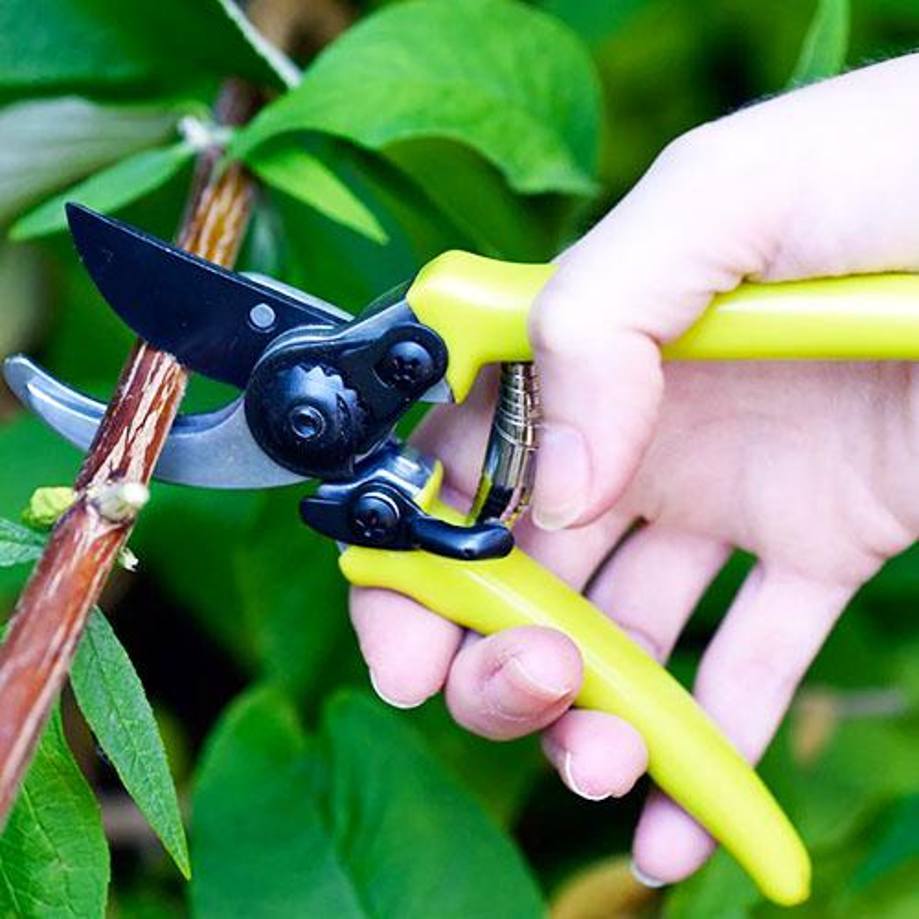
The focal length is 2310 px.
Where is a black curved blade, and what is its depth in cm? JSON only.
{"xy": [188, 300], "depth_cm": 42.7}
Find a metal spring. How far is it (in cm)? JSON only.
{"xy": [510, 449], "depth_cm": 43.5}
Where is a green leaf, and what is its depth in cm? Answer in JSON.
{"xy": [127, 732], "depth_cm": 38.5}
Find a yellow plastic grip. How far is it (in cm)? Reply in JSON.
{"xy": [609, 692], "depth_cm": 45.7}
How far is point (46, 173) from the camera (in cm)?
55.6
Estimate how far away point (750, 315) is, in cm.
41.4
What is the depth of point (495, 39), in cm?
51.3
